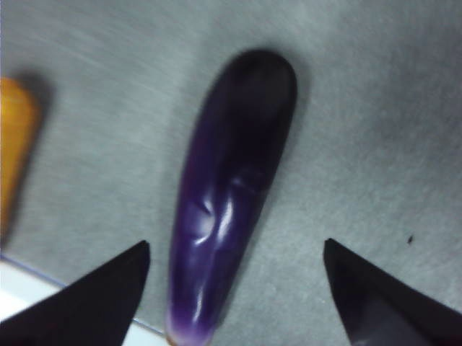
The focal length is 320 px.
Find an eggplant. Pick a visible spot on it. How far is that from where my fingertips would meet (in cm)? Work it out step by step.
Where the fingertips would meet: pixel (239, 250), depth ~ 12.3 cm
Eggplant: pixel (240, 136), depth ~ 16.4 cm
Forward = object depth - fingertip depth = 16.4 - 12.3 = 4.1 cm
Right of the fingertips ~ 0.1 cm
Down from the fingertips ~ -4.8 cm
Straight-line distance = sqrt(forward**2 + right**2 + down**2) = sqrt(4.1**2 + 0.1**2 + (-4.8)**2) = 6.3 cm
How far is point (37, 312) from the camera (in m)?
0.074
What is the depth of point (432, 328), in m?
0.067
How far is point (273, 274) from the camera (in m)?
0.213
